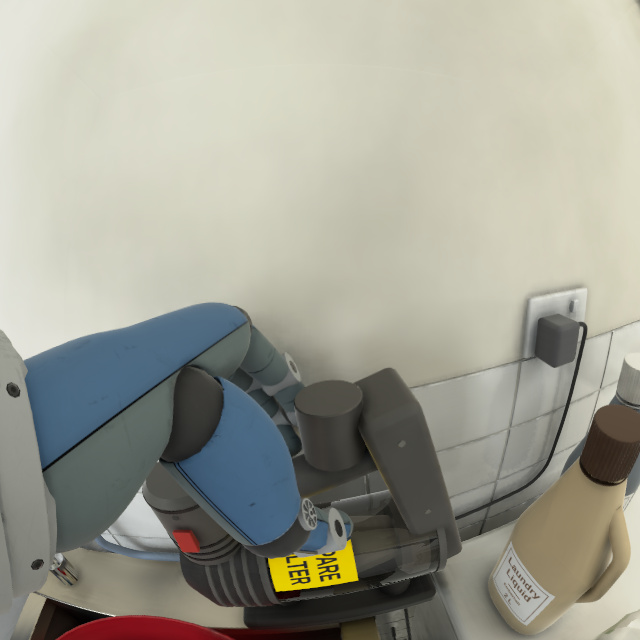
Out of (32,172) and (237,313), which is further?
(32,172)

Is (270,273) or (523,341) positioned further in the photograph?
(523,341)

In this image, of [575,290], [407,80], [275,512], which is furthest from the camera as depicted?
[575,290]

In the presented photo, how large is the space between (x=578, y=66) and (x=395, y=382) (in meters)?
0.465

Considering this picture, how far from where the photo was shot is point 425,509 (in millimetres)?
228

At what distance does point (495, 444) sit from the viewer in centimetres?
37.1

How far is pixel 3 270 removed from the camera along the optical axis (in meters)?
0.237

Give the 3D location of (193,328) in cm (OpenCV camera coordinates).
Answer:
(-5.4, 0.4, 13.2)

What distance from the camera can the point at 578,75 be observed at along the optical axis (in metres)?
0.236

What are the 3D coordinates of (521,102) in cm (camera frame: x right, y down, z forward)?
(21.6, -23.3, 24.8)

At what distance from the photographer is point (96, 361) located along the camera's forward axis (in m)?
0.078

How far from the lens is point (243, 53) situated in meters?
0.214

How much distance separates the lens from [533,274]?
30.7 centimetres

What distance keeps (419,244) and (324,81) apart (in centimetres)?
17.2

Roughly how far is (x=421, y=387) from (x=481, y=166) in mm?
234

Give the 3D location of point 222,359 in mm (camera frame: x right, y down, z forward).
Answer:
(-45, 18, 144)

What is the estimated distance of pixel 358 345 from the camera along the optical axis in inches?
12.10

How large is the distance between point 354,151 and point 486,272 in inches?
6.93

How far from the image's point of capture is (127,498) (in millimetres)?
72

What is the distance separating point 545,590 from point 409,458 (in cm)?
22.7

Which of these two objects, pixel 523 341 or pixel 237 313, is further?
pixel 523 341

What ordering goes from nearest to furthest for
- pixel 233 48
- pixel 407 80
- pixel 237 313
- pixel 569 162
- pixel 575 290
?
pixel 237 313 → pixel 233 48 → pixel 407 80 → pixel 569 162 → pixel 575 290

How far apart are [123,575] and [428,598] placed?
17.56 inches
